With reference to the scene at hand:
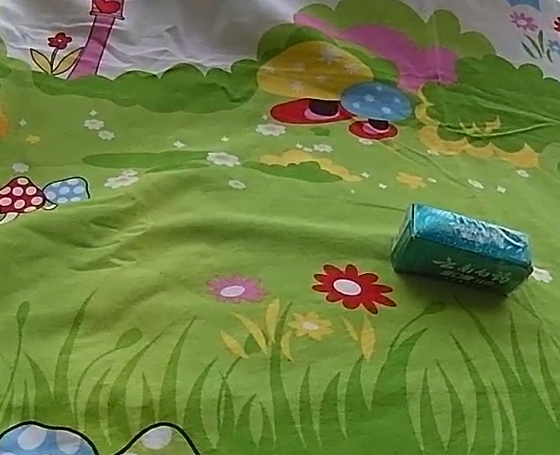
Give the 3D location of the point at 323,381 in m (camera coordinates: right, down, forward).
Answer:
(0.018, 0.064, 0.214)

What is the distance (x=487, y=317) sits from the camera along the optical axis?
0.853 ft

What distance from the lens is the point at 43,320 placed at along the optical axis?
218 millimetres

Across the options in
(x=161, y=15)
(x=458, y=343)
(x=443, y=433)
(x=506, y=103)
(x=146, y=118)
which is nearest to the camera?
(x=443, y=433)

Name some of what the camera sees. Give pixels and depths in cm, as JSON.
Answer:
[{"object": "bright green cartoon-printed cloth", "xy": [294, 414], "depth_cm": 19.9}, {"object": "teal foil-wrapped rectangular box", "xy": [458, 253], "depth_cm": 25.7}]

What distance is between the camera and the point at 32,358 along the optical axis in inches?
7.92

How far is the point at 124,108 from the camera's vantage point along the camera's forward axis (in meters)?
0.35

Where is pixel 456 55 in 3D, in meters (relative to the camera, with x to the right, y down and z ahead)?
(0.148, -0.165, 0.445)

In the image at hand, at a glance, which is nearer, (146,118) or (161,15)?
(146,118)

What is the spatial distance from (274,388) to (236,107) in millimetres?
231

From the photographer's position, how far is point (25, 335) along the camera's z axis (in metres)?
0.21

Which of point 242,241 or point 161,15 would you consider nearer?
point 242,241

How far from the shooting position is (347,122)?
15.46 inches

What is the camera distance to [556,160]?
408 millimetres

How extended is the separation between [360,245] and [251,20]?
0.22 meters

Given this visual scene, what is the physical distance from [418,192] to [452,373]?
148 mm

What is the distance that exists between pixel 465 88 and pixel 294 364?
0.32m

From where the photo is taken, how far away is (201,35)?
398 millimetres
